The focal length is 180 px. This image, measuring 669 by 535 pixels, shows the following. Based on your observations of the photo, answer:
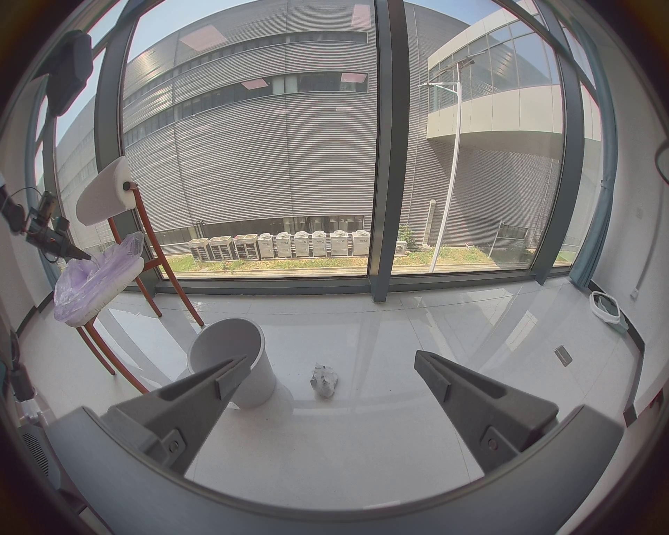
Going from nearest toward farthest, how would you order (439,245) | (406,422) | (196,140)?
1. (406,422)
2. (196,140)
3. (439,245)

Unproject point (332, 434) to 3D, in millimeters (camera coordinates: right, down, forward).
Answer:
(-5, 463, 394)

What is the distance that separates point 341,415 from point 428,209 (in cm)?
92.4

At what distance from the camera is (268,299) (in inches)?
35.25

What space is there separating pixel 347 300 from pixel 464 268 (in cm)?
79.9

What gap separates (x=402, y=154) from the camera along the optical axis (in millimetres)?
555

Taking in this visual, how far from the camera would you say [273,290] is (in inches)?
35.66

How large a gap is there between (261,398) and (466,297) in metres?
1.081

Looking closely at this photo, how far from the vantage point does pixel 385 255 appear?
76.1 cm

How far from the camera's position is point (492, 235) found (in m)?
0.883

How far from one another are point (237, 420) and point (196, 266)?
901 millimetres

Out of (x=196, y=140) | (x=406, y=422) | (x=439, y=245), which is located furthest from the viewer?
(x=439, y=245)

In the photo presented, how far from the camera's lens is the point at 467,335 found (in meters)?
0.669

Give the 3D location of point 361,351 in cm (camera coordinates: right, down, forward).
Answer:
(10.1, 31.3, 64.4)

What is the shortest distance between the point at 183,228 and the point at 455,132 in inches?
57.53

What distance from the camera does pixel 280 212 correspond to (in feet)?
2.677

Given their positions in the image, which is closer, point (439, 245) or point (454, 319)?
point (454, 319)

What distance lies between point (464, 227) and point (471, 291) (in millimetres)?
379

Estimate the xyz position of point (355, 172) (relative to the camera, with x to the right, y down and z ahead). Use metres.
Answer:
(0.094, -0.416, 0.730)

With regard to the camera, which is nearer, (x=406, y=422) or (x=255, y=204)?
(x=406, y=422)

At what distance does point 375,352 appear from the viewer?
25.04 inches

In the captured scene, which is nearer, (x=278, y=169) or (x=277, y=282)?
(x=278, y=169)

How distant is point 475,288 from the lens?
0.938 meters
